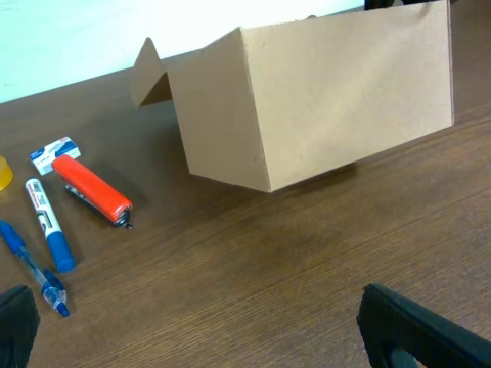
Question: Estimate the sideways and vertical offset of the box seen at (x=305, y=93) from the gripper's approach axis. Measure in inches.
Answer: 2.7 in right; 1.2 in up

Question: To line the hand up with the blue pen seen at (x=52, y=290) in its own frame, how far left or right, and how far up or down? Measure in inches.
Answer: 4.6 in left; 4.6 in down

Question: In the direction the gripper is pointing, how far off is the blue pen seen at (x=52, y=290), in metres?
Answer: 0.127 m

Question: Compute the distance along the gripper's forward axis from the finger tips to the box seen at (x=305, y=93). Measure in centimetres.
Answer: 14.9 cm

